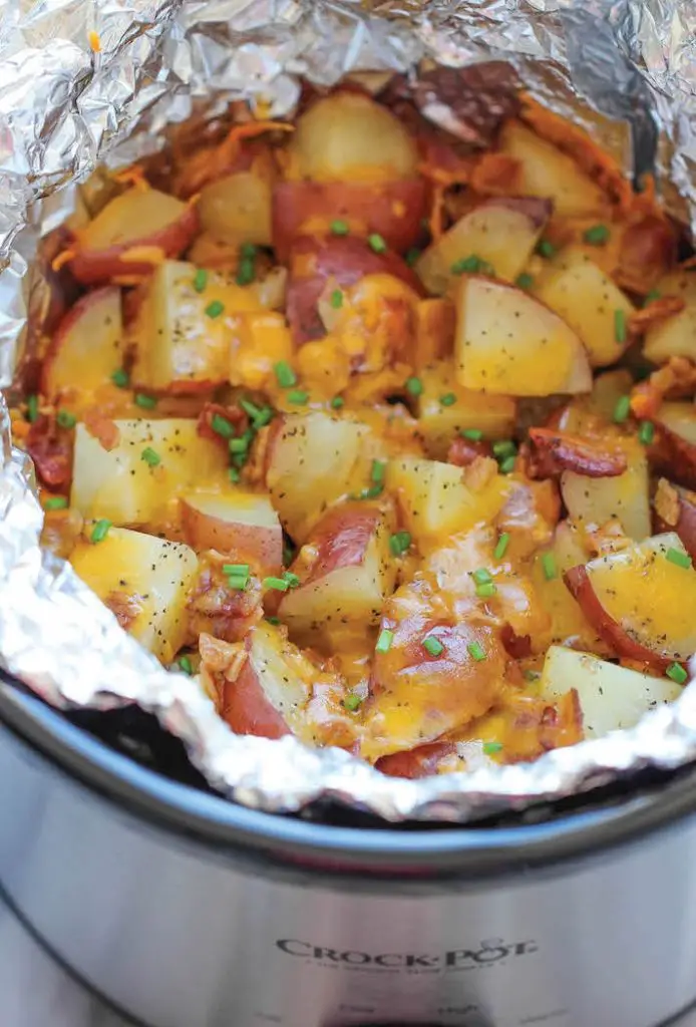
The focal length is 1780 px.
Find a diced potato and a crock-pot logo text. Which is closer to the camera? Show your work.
Diced potato: pixel (135, 475), depth ≈ 47.0 cm
Crock-pot logo text: pixel (412, 958), depth ≈ 39.4 cm
Compare the depths: 39.4 < 47.0
Answer: crock-pot logo text
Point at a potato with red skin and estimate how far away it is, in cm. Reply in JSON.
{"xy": [348, 209], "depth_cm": 50.2}
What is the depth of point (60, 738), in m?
0.387
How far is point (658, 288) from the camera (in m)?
0.507
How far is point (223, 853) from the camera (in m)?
0.380
